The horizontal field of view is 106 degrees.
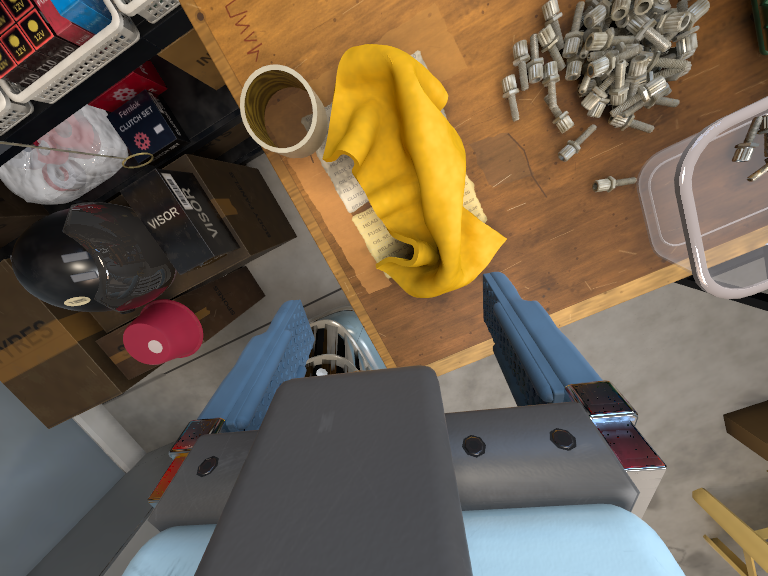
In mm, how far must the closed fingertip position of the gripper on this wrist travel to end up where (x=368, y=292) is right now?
164

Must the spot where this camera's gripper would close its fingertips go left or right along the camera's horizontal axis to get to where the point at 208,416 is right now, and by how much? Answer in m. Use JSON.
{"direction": "left", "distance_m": 0.061}

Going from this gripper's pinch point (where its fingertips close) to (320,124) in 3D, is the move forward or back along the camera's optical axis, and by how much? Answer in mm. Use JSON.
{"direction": "forward", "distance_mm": 92}

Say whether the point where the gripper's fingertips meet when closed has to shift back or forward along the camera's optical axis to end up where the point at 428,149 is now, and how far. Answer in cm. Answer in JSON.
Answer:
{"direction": "forward", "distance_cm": 6.6}

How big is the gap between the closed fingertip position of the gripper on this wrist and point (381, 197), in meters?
0.146

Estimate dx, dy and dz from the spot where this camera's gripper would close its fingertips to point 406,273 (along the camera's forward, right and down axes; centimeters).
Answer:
(14.9, 1.9, -2.6)

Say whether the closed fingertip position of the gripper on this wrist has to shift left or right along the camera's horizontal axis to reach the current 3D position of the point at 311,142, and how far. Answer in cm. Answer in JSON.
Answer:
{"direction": "left", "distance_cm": 6.7}

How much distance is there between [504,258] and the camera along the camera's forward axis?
0.996 ft

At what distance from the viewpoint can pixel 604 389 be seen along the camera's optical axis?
0.251 feet

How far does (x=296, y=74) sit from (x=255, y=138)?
5.9 cm

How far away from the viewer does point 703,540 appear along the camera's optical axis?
4.568 feet

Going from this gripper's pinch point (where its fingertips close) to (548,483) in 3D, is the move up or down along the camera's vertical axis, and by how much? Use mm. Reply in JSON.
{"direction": "down", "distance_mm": 24}

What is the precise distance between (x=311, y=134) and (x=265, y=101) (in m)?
0.068

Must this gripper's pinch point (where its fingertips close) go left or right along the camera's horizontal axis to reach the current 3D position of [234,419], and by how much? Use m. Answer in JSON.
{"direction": "left", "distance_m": 0.052}

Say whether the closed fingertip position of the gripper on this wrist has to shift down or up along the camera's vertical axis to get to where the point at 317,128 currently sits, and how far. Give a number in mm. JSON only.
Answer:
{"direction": "up", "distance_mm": 145}

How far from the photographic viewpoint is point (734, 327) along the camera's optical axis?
3.511 ft

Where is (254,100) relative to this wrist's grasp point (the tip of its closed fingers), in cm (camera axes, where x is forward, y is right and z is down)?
(9.0, -11.5, -17.1)

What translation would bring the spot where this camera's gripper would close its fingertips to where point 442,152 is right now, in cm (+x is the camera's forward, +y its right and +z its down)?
(6.9, 4.1, -11.6)

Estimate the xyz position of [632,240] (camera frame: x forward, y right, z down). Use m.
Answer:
(0.294, 0.250, -0.048)

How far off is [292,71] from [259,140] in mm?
58
